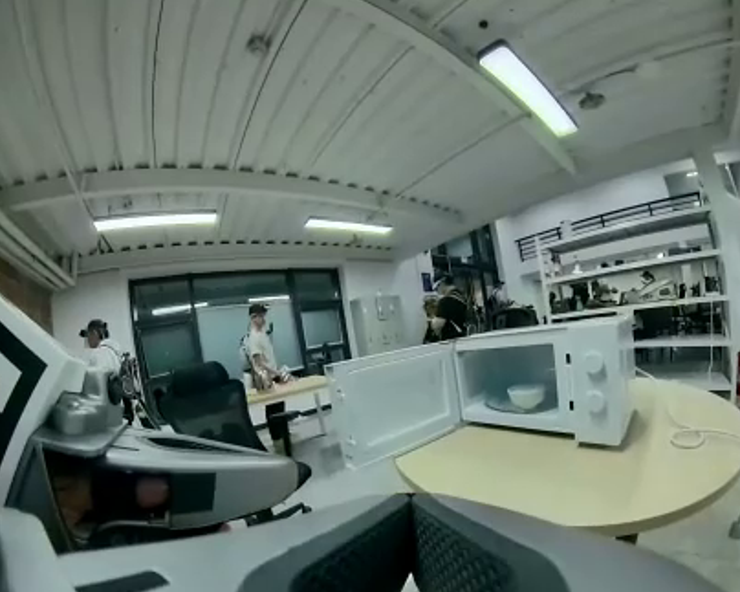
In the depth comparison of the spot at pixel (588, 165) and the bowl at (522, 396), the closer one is the bowl at (522, 396).
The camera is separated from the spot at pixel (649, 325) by 2.360 m.
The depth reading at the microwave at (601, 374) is 0.398 m.
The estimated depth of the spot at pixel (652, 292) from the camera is 2.081 m.
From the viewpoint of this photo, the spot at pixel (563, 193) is 3.184 m away.
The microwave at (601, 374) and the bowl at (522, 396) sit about 0.241 m from each other.
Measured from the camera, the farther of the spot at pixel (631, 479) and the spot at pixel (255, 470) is the spot at pixel (631, 479).
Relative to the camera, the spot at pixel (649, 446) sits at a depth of 0.330 m.
